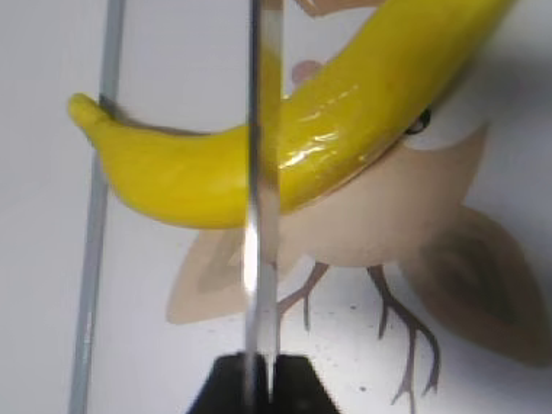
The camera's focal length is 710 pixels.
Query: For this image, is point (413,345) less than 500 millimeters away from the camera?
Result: yes
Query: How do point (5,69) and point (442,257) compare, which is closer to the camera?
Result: point (442,257)
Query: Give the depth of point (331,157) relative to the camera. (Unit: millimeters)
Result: 238 millimeters
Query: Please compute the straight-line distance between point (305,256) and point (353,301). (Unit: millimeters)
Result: 24 millimeters
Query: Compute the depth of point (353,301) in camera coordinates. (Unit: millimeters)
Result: 259 millimeters
